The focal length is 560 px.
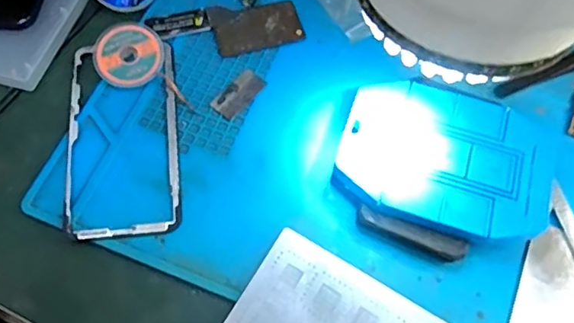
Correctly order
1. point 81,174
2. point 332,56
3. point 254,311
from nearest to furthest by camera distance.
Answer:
point 254,311, point 81,174, point 332,56

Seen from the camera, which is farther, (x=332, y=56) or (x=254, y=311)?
(x=332, y=56)

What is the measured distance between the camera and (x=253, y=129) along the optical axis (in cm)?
35.4

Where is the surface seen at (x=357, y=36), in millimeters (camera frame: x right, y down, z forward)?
(49, -87, 392)

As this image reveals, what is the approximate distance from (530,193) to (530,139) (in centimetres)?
3.7

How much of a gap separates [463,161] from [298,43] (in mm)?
138

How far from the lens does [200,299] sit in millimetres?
303

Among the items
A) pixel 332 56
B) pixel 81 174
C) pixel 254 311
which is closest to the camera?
pixel 254 311

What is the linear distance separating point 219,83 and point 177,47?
0.136ft

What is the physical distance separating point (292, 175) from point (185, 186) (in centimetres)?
6.5

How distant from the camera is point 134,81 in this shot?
1.180 ft

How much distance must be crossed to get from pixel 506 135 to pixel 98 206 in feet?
0.796

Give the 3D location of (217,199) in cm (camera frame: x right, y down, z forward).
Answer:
(-4.1, 2.2, 32.9)

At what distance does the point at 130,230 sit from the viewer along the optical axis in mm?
313

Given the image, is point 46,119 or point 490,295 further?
point 46,119

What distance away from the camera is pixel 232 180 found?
0.337 metres

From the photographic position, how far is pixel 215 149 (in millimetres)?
345

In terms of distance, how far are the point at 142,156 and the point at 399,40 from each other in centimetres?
18.9

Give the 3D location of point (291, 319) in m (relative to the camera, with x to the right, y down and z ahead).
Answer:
(0.002, 0.083, 0.295)

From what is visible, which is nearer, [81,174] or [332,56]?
[81,174]

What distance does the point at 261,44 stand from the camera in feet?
1.257

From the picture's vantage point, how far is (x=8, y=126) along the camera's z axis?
347mm

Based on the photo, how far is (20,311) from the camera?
0.965ft
